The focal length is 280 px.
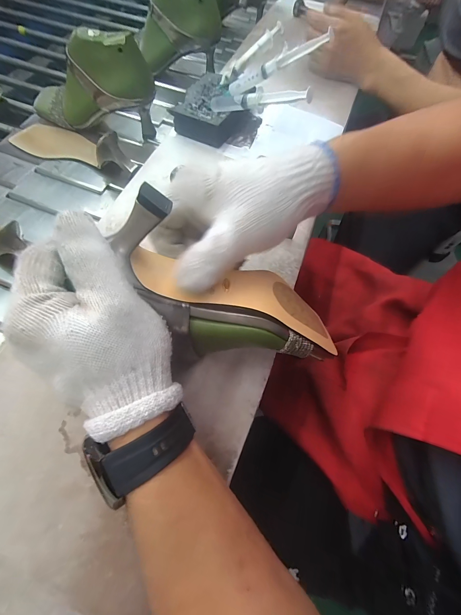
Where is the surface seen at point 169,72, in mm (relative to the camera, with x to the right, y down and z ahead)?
(-133, -516, 613)

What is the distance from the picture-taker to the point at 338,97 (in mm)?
505

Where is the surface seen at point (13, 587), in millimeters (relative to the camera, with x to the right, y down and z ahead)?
(-149, 193, 192)

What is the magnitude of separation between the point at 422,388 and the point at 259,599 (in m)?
0.19

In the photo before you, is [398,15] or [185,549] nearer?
[185,549]

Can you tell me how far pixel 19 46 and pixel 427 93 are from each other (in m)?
0.87

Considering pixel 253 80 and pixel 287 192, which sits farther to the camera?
pixel 253 80

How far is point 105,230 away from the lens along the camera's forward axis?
34.1 cm

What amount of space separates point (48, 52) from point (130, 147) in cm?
40.0

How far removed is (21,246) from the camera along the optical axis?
13.23 inches

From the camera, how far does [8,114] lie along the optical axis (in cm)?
52.9

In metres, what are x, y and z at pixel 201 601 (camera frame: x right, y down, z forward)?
(-0.016, 0.159, 0.151)

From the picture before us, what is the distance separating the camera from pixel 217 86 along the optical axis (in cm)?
43.4

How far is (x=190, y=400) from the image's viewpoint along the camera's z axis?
0.26 m

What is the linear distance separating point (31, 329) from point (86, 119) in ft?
1.60

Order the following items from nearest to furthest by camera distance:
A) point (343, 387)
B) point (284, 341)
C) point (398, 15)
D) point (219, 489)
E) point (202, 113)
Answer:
point (219, 489) < point (284, 341) < point (343, 387) < point (202, 113) < point (398, 15)

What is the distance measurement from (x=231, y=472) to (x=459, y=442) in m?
0.17

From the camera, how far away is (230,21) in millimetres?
753

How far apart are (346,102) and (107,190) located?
445 millimetres

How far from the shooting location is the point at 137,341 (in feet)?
0.55

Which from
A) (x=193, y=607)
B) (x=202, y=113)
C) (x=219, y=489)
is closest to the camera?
(x=193, y=607)

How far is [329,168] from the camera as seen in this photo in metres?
0.21
